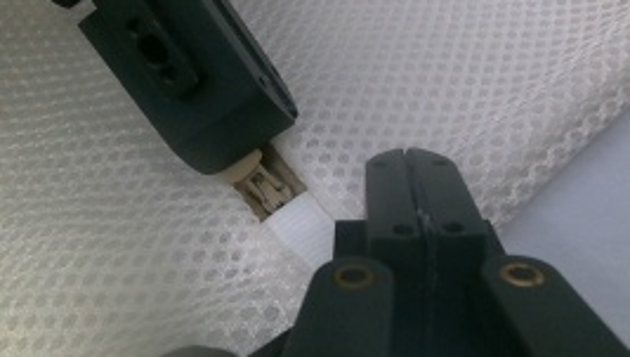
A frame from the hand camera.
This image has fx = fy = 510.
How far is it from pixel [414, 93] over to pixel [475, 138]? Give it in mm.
24 millimeters
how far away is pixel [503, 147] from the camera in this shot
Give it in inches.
4.5 inches
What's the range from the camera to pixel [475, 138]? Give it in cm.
11.9 centimeters
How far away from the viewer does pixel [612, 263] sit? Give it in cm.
11.1 centimeters
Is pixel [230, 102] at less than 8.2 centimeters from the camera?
no
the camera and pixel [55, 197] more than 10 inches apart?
no
